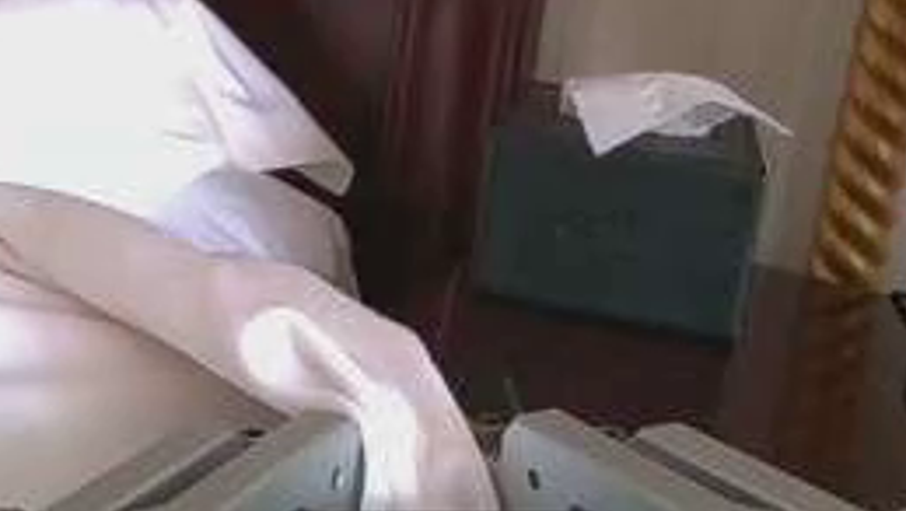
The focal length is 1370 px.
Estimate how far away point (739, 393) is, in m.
0.544
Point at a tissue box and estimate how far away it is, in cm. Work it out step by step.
Pixel: (634, 236)
Opposite edges: (489, 190), (754, 234)
Size in the image = sqrt((754 - 489)**2 + (234 - 190)**2) = 269 px
Physical size ~ 11.3 cm
Depth = focal length * physical size / size in the image = 1370 * 11.3 / 269 = 57.6 cm
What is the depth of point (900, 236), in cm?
79.7
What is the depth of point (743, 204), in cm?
56.6
